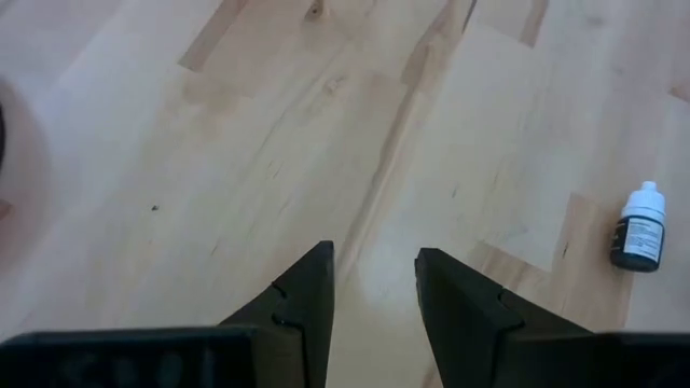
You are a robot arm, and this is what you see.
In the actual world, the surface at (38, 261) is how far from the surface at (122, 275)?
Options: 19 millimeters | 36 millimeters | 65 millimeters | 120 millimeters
36 millimeters

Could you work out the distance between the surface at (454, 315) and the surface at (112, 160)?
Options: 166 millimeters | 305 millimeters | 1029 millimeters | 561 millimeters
166 millimeters

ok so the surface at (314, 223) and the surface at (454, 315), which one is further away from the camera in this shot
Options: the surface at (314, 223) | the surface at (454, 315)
the surface at (314, 223)

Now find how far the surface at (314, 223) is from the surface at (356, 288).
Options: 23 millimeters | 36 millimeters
36 millimeters

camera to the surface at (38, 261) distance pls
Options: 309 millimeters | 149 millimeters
149 millimeters

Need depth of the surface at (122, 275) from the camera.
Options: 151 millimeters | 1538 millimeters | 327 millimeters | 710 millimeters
151 millimeters

